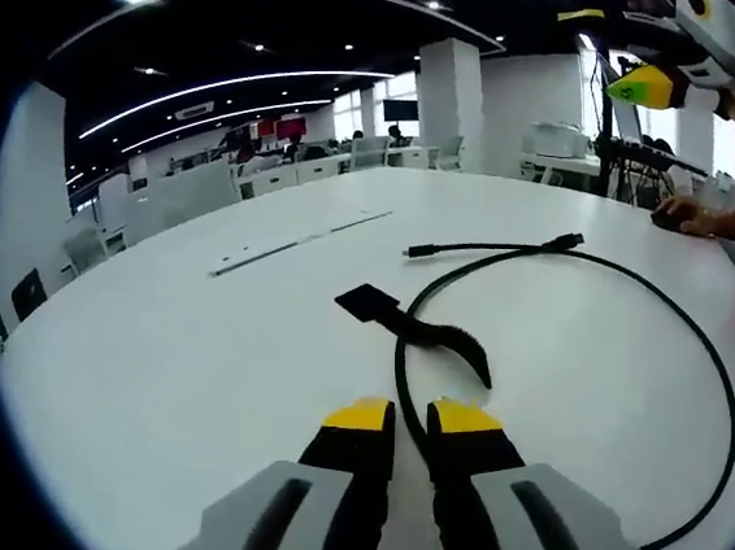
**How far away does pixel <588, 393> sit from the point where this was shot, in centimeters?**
Roughly 10.0 cm from the viewpoint.

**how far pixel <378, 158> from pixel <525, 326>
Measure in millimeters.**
It comes to 2730 mm.

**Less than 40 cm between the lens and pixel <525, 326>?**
yes

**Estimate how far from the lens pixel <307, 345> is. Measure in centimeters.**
Pixel <307, 345> sits about 18.0 cm away.

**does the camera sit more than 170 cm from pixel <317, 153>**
yes

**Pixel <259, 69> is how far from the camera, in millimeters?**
Maybe 3631 mm.

